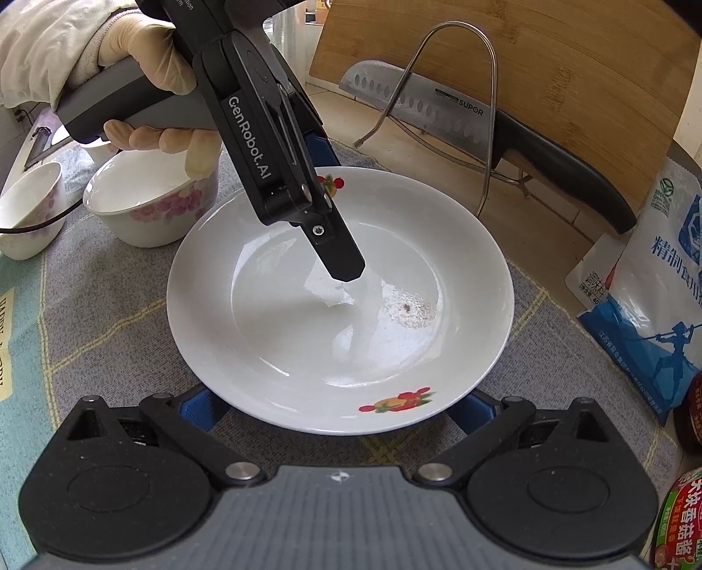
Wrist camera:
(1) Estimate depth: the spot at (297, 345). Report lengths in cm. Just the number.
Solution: 15.4
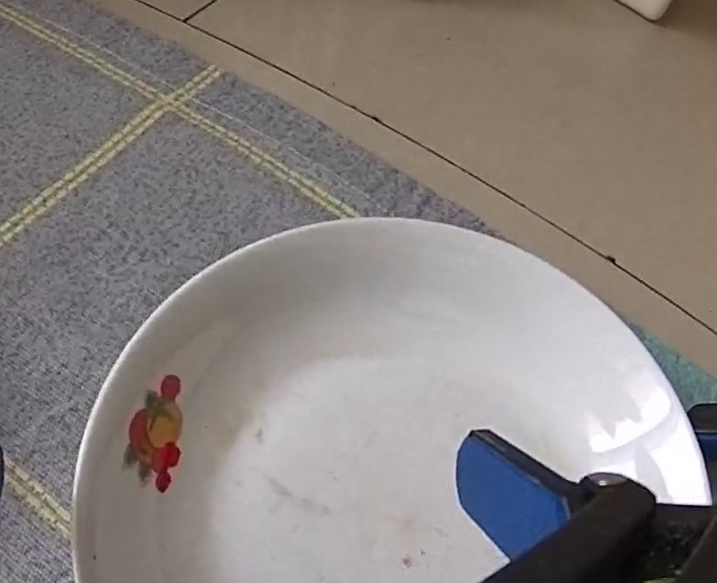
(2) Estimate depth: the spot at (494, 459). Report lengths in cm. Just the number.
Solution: 12.9
